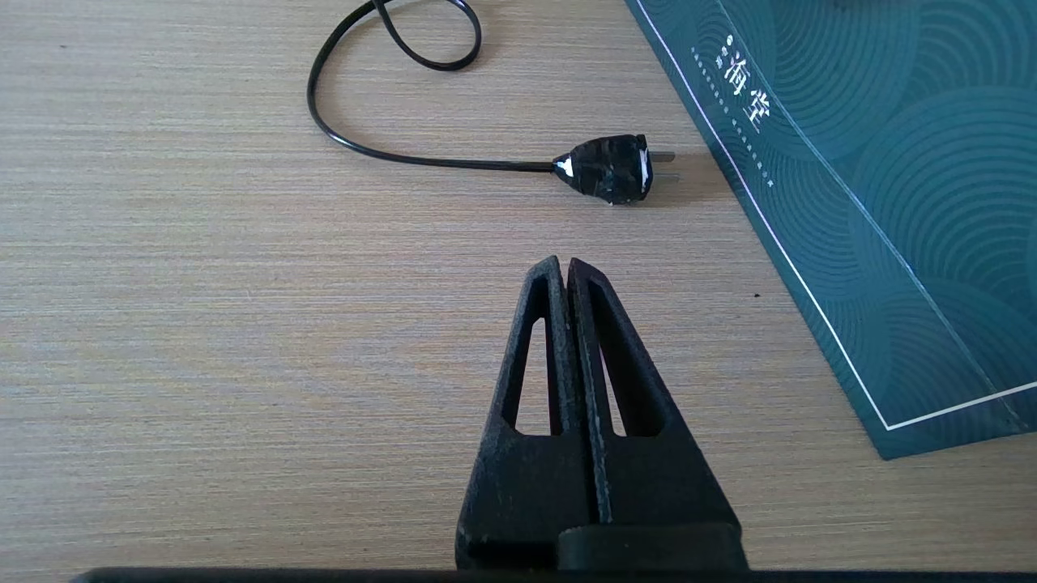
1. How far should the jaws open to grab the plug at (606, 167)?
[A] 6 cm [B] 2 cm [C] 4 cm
[C] 4 cm
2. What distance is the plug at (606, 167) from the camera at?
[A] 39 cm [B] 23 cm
[B] 23 cm
